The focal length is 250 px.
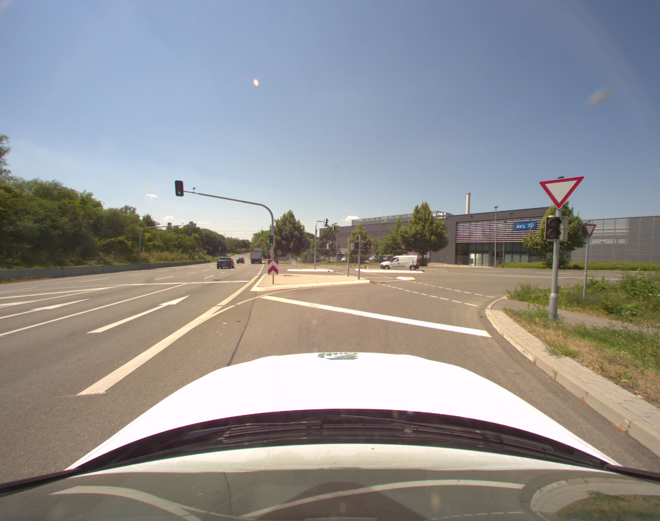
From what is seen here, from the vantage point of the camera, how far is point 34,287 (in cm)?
1389

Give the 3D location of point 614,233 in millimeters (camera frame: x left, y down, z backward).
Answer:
(-45289, -4098, -40044)

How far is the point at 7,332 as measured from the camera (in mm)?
5259

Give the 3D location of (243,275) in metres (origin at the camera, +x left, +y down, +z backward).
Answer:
(7.66, 1.37, -20.70)

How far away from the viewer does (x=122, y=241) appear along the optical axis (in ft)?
103

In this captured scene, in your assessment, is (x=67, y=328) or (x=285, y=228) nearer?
(x=67, y=328)

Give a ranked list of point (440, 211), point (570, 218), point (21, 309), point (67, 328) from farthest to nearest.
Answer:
point (440, 211), point (570, 218), point (21, 309), point (67, 328)

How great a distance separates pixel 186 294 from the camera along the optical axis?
10247 millimetres

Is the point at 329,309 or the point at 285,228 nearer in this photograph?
the point at 329,309

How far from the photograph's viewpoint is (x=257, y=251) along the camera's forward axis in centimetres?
5479

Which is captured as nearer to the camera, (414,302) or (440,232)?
(414,302)

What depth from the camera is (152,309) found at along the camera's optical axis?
23.9 feet

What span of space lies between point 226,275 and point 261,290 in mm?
11036

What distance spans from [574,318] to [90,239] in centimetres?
4131

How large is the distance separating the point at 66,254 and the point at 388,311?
34299mm

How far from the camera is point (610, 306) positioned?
8.14m

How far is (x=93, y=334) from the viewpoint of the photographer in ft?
16.3

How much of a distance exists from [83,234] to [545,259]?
2143 inches

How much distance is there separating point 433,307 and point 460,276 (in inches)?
676

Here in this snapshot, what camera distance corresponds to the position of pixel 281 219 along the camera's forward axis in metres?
51.5

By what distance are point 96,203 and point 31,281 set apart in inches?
1098

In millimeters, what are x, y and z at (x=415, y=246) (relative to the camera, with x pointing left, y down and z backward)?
(-13168, -1985, -40077)

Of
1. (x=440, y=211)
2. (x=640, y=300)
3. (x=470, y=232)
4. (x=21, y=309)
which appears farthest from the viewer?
(x=440, y=211)
